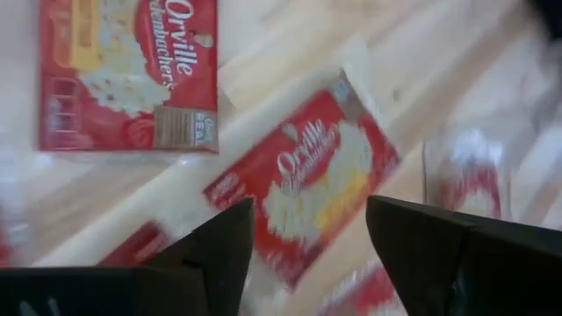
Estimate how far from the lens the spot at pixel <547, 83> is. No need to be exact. 43 centimetres.
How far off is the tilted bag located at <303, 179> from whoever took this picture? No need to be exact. 23 centimetres.
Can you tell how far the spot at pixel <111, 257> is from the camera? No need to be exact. 17 centimetres.
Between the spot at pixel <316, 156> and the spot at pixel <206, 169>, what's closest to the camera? The spot at pixel <206, 169>.
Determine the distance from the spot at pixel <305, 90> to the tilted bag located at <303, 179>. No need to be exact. 7 centimetres.
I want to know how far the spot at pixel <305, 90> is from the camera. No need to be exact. 23 centimetres.
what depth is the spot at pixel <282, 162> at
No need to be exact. 22 centimetres.
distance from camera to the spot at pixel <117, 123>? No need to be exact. 18 centimetres.
